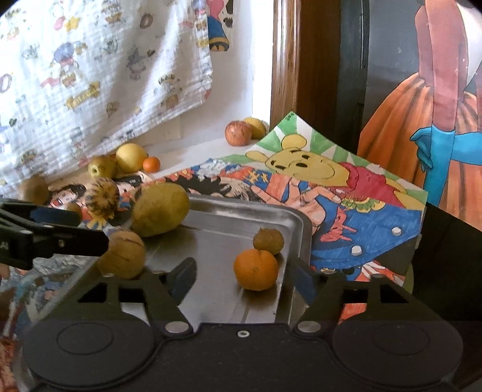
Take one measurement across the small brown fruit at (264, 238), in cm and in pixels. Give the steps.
Real size ≈ 2.9 cm
Edge pixels: (254, 235), (284, 245)
Apparent size = √((284 − 254)² + (245 − 235)²) = 32 px
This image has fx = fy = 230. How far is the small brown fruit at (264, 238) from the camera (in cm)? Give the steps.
Distance from the camera = focal length × real size ÷ apparent size = 230 × 2.9 ÷ 32 = 20.8 cm
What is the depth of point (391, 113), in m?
0.493
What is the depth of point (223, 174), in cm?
37.5
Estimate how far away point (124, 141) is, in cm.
38.1
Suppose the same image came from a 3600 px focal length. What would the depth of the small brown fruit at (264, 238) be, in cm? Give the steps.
Distance from the camera = focal length × real size ÷ apparent size = 3600 × 2.9 ÷ 32 = 326.2 cm
